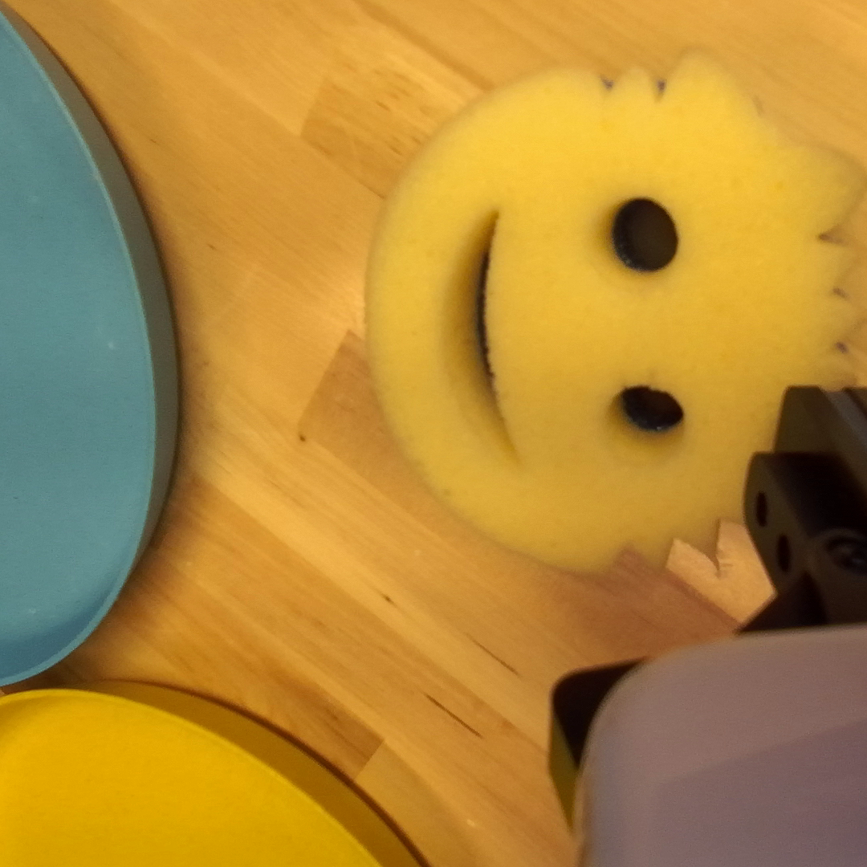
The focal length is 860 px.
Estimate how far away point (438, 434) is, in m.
0.187
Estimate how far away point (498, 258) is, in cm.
17.3
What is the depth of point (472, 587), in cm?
24.3
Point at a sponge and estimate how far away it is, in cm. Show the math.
Location: (567, 331)
Opposite edges: (446, 505), (757, 107)
Span in the image = √((757 - 446)² + (505 - 107)²) = 505 px
Physical span ≈ 10.0 cm
Distance = focal length × physical span / span in the image = 860 × 10.0 / 505 = 17.0 cm
